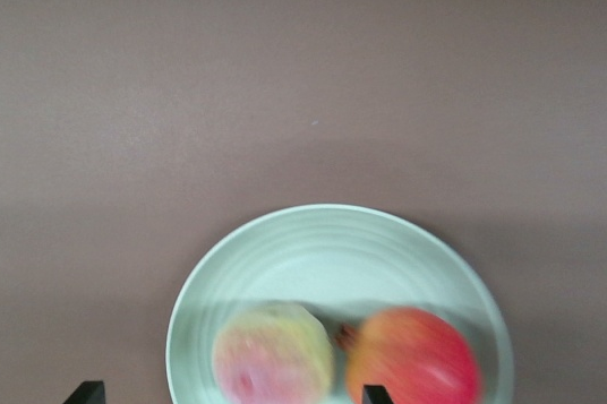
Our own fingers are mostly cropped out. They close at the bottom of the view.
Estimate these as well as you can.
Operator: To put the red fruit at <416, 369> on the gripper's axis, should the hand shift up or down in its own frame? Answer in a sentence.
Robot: Go down.
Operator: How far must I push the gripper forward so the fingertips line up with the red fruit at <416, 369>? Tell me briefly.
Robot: Approx. 8.5 centimetres.
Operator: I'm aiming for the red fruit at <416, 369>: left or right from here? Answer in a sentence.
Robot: For the red fruit at <416, 369>, it's right.
